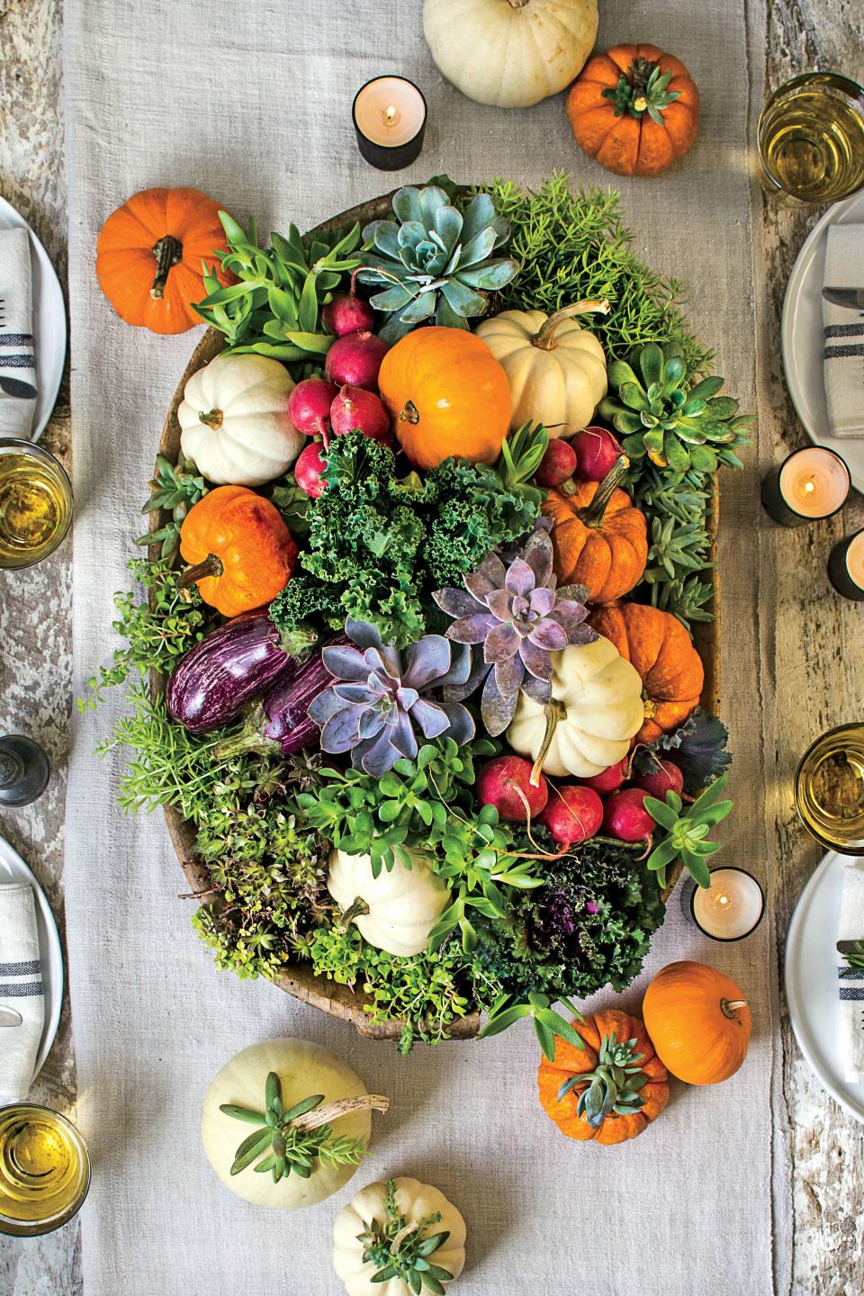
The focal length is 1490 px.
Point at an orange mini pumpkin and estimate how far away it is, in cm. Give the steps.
Position in the image: (159, 256)
Edges: (139, 326), (180, 189)
Span in the image = sqrt((180 - 139)^2 + (326 - 189)^2) = 143 px
Physical span: about 9.9 cm
Depth = focal length * physical span / span in the image = 1490 * 9.9 / 143 = 103.2 cm
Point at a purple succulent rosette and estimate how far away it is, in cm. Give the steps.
Position in the image: (513, 627)
Edges: (487, 729), (542, 526)
Span in the image = sqrt((542 - 487)^2 + (729 - 526)^2) = 210 px
Physical span: about 12.1 cm
Depth = focal length * physical span / span in the image = 1490 * 12.1 / 210 = 85.9 cm
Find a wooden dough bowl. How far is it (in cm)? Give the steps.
Position in the image: (182, 828)
Edges: (318, 226), (369, 1036)
Span in the image = sqrt((369 - 318)^2 + (1036 - 226)^2) = 812 px
Physical span: about 52.8 cm
Depth = focal length * physical span / span in the image = 1490 * 52.8 / 812 = 96.9 cm
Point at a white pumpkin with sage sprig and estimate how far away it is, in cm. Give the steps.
Position in the image: (286, 1124)
Edges: (206, 1155), (377, 1094)
Span in the image = sqrt((377 - 206)^2 + (1155 - 1094)^2) = 182 px
Physical span: about 12.3 cm
Depth = focal length * physical span / span in the image = 1490 * 12.3 / 182 = 100.7 cm
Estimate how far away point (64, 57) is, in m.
1.09
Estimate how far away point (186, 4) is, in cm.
109.1
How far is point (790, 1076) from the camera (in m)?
1.09
